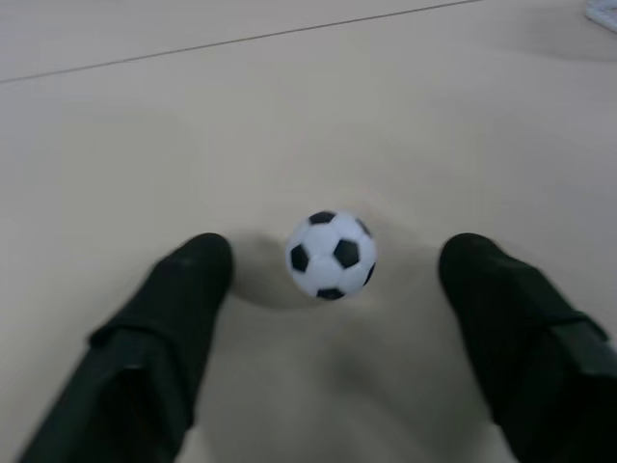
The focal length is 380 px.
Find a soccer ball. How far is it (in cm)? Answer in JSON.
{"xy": [331, 256], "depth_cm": 8.7}
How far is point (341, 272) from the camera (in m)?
0.086
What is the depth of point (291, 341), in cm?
9.4
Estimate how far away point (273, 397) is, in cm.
8.4
